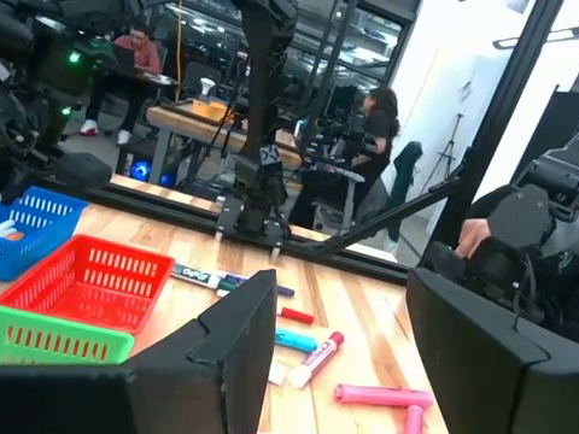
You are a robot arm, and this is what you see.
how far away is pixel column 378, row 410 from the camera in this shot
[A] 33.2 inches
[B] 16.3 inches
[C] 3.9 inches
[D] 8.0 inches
B
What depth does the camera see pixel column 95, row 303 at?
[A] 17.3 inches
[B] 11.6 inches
A
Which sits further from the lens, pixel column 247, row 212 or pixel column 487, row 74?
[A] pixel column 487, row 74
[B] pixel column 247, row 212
A
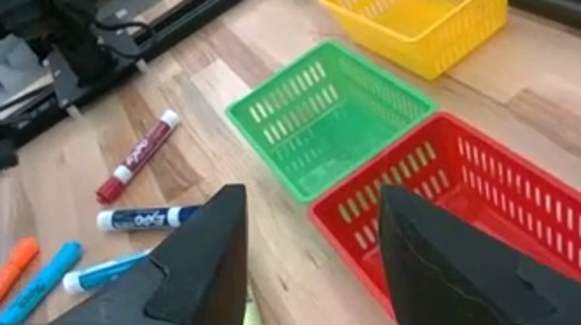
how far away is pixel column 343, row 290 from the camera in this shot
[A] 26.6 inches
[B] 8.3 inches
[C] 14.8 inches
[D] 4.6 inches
C
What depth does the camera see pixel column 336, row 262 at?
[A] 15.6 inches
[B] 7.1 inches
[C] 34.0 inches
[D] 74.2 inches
A
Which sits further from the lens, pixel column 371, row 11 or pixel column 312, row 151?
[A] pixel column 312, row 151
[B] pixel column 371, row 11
B
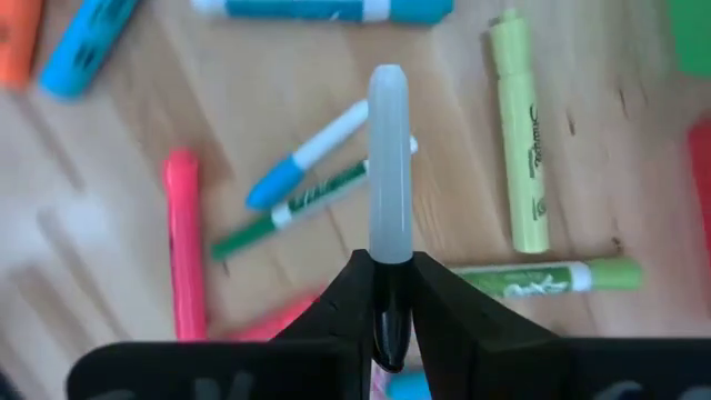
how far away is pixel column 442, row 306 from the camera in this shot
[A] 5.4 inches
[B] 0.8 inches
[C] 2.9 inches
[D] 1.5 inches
C
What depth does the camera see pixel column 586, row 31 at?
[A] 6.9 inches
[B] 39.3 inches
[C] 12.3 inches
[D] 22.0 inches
A
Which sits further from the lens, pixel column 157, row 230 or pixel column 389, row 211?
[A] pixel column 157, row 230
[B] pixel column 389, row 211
A
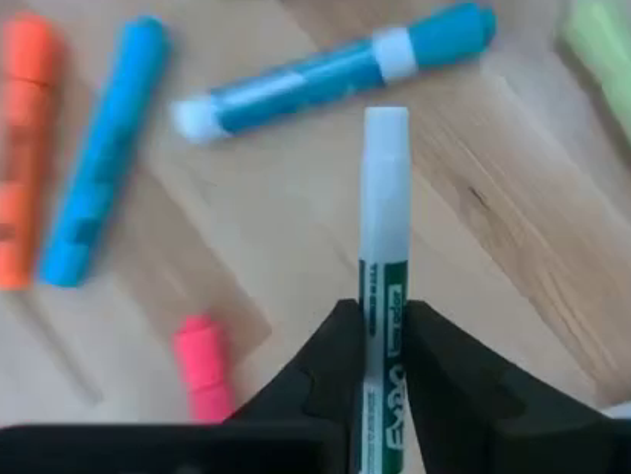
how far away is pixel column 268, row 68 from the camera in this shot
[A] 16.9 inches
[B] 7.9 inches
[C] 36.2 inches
B
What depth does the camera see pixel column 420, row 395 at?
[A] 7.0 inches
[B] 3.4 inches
B
